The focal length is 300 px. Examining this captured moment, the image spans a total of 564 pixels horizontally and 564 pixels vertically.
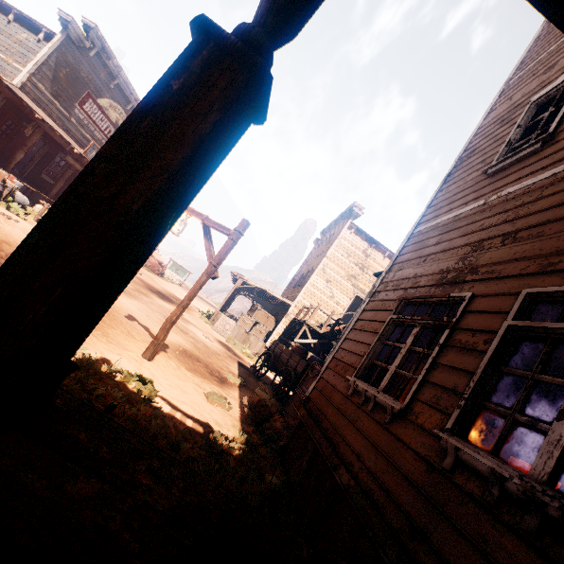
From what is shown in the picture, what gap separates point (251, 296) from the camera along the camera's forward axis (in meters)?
33.2

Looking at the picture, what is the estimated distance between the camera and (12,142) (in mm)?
17128

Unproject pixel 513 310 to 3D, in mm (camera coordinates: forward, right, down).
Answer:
(2667, 2025, 260)

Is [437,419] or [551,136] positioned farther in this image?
[551,136]

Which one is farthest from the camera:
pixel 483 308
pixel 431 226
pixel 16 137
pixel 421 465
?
pixel 16 137

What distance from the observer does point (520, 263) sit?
3.01 metres

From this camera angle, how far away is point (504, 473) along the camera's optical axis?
1.85 meters

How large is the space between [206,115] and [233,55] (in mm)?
268

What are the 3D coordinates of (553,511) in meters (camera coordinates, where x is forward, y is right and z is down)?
(1.58, 1.43, 1.21)

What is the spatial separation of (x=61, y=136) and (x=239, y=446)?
57.0ft

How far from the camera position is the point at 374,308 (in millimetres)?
5400

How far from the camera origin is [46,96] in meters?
14.5

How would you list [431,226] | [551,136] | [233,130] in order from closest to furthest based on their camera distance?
1. [233,130]
2. [551,136]
3. [431,226]

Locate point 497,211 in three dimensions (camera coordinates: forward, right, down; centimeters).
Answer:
(393, 276, -89)

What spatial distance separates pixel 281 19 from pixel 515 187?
12.9 feet

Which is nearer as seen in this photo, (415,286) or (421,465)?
(421,465)

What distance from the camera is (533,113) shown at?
4.94m

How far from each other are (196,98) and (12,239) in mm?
9239

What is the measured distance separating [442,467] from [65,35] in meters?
20.2

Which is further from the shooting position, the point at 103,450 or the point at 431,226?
the point at 431,226

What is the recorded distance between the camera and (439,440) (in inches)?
99.7

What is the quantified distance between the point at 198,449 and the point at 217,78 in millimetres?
4009

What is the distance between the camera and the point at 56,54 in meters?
13.9
